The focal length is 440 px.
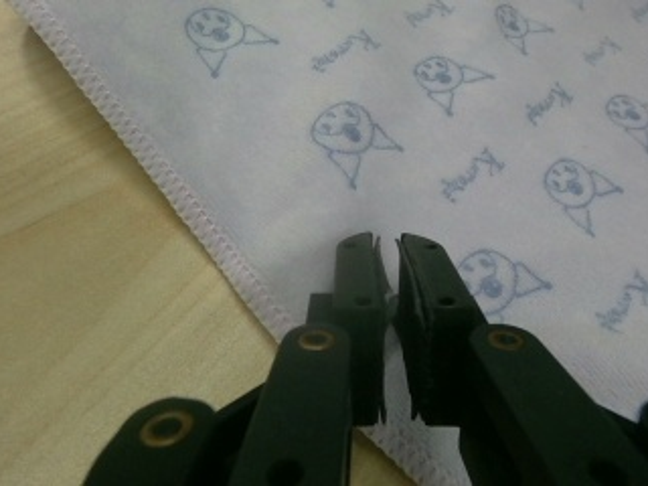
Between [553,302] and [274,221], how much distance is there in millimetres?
77

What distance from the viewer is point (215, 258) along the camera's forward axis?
0.097 meters

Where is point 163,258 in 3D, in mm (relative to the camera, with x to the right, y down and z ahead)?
(-36, 3, 101)

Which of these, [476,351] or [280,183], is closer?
[476,351]

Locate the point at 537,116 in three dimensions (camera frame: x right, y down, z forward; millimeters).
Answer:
(80, -47, 160)

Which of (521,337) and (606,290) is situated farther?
(606,290)

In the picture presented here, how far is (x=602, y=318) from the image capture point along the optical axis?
0.117m

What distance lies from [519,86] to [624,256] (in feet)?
0.242

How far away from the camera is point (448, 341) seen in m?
0.074

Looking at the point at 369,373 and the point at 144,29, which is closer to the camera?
the point at 369,373

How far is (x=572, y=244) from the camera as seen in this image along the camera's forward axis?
13.1 cm

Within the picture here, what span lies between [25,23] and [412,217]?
13.3cm

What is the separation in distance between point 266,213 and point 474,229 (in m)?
0.059

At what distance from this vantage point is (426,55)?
16.0 cm

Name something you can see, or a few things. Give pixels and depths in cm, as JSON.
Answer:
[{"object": "cloth", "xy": [523, 122], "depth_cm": 15.8}]

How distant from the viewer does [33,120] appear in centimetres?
12.5

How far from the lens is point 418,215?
120 millimetres

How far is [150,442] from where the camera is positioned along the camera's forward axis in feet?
0.177
